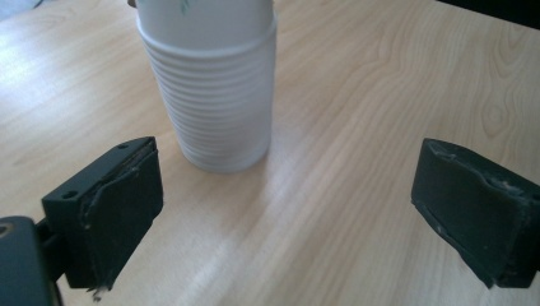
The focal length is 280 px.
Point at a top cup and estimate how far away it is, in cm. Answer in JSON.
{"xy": [191, 24], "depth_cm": 11.6}
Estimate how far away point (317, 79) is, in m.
0.272
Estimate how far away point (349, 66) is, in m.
0.288
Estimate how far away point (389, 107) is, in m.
0.253
